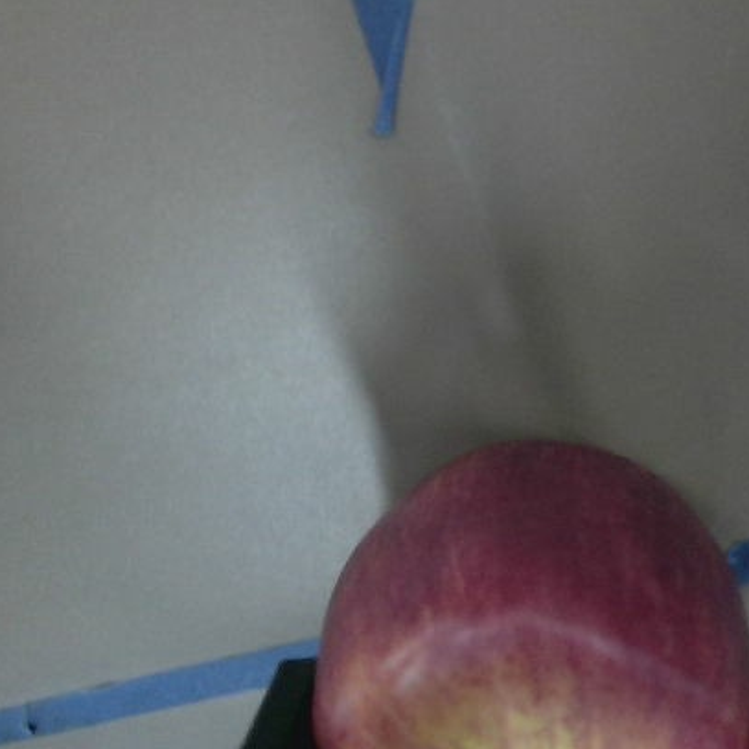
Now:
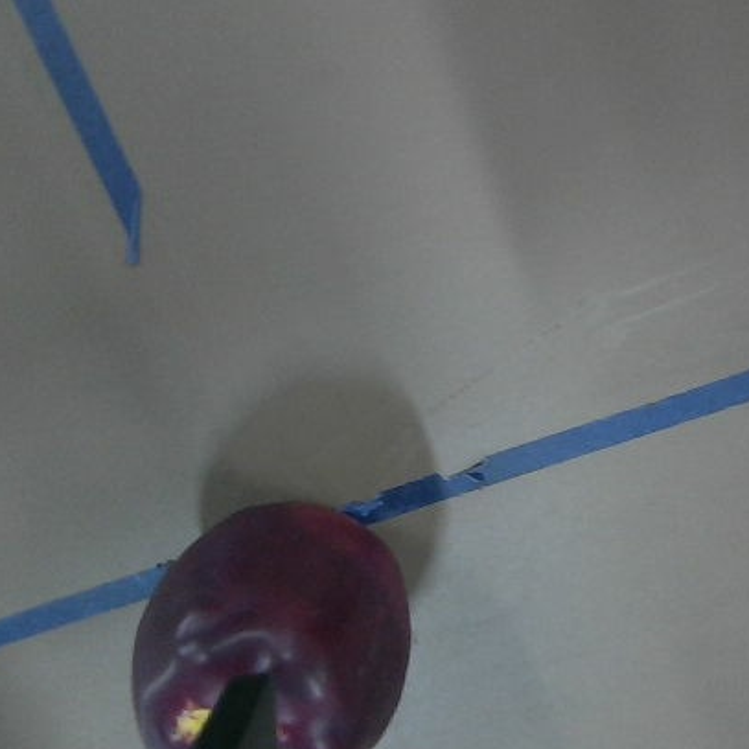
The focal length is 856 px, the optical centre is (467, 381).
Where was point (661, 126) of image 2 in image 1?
out of view
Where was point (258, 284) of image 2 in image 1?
[596, 182]
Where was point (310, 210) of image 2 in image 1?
[714, 50]
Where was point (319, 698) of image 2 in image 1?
out of view
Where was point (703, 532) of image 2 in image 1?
out of view
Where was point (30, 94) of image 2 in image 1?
out of view
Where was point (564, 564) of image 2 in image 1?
out of view
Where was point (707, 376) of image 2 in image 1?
out of view
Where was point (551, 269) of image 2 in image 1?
out of view
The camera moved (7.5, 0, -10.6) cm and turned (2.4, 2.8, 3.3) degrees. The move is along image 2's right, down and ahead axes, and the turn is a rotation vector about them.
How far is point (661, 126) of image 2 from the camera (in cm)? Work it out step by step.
In image 1: out of view, so can't triangulate
Depth ≈ 23.6 cm
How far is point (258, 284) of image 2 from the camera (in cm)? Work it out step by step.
In image 1: (596, 182)
Lens distortion: small
With the camera's turn undone = (596, 182) rotated by (-2.4, -2.8, -3.3) degrees = (542, 215)
Disparity in x = 542 − 258 = 284 px
Pixels from centre = 542 − 467 = 75 px
Depth = (focal length × move right − pixels from centre × move ahead) / disparity = (856 × 7.5 − 75 × (-10.6)) / 284 = (6420 − (-795)) / 284 = 7215 / 284 = 25.4 cm
